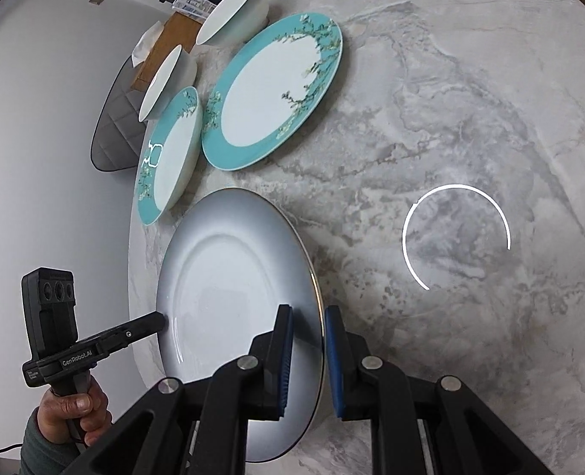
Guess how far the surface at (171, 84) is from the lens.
About 32.8 cm
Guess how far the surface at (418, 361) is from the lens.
About 12.0 cm
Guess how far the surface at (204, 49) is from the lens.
About 40.7 cm
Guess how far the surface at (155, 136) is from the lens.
About 38.6 cm
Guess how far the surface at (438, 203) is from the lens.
About 12.4 cm
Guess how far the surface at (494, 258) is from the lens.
About 10.1 cm
